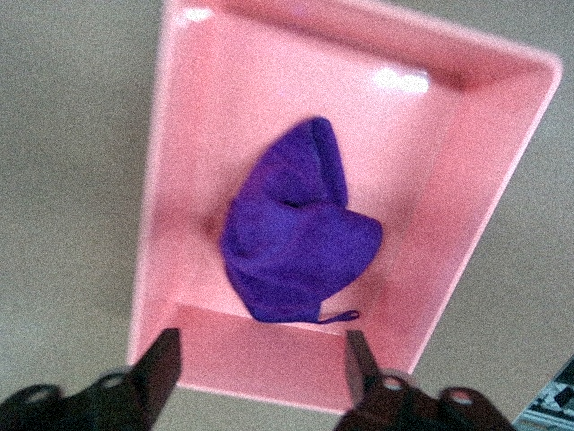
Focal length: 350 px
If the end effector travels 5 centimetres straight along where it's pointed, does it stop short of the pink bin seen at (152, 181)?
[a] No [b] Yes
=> b
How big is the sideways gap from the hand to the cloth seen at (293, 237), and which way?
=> 1.5 centimetres to the right
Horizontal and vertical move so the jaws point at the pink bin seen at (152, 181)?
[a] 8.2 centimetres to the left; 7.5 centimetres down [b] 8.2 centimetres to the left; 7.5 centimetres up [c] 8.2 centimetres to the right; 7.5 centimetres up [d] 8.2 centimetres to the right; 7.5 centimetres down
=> b
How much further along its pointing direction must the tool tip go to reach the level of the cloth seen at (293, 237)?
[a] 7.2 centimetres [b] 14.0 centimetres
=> b
